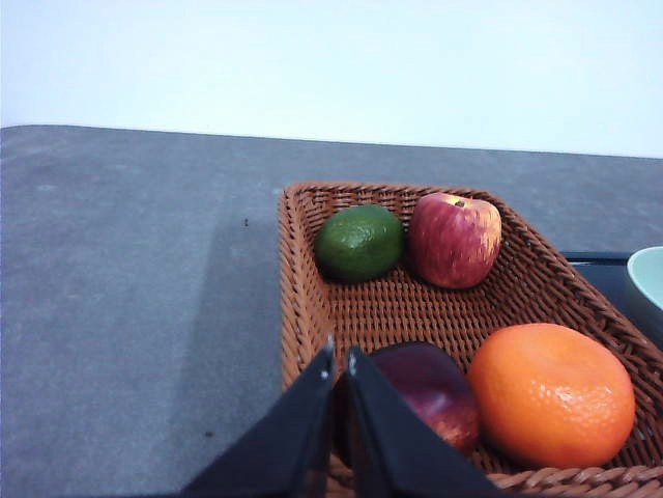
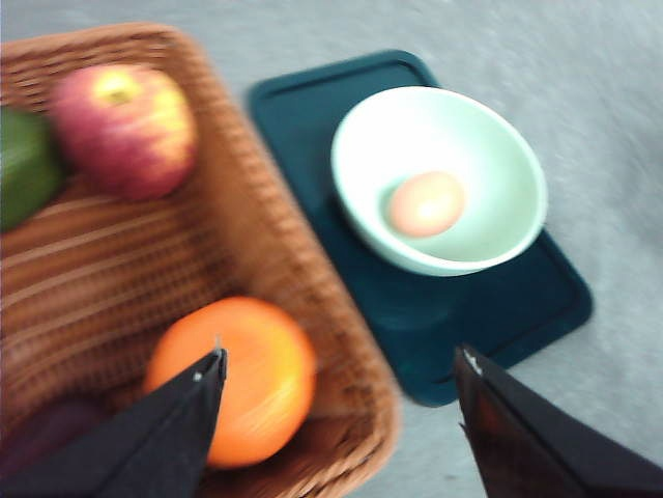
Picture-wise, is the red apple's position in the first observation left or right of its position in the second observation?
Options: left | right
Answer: right
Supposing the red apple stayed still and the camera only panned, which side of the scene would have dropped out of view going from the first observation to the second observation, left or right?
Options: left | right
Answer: left
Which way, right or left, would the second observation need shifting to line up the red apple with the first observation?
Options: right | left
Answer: right
